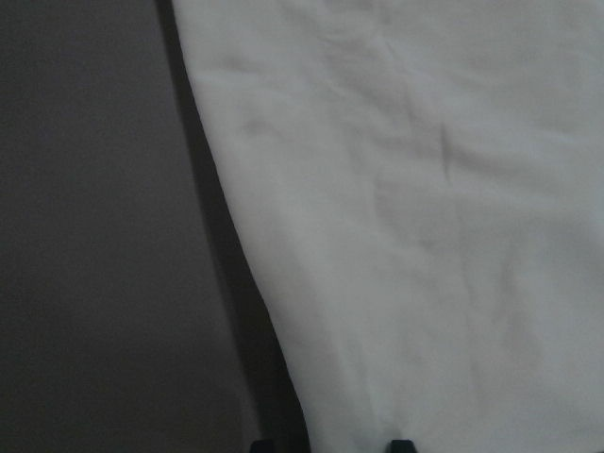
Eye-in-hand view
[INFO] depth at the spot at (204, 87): 16 centimetres.
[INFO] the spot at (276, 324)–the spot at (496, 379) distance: 9 centimetres.
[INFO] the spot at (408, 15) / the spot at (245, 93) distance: 8 centimetres.
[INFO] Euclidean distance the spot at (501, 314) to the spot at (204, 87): 15 centimetres.
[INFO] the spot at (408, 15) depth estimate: 18 centimetres.
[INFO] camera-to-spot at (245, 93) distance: 16 centimetres.
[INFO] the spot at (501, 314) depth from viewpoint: 18 centimetres.
